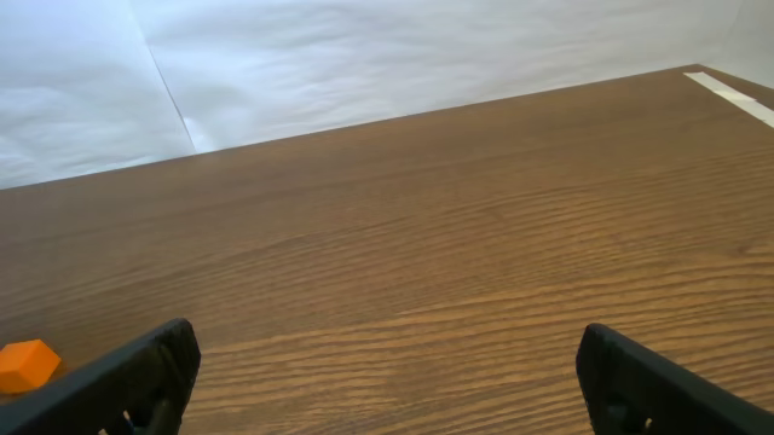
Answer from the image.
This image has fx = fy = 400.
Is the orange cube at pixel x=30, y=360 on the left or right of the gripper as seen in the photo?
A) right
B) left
B) left
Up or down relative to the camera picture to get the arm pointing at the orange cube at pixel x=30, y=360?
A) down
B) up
A) down
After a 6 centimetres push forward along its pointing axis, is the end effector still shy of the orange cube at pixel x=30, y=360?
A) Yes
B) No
A) Yes
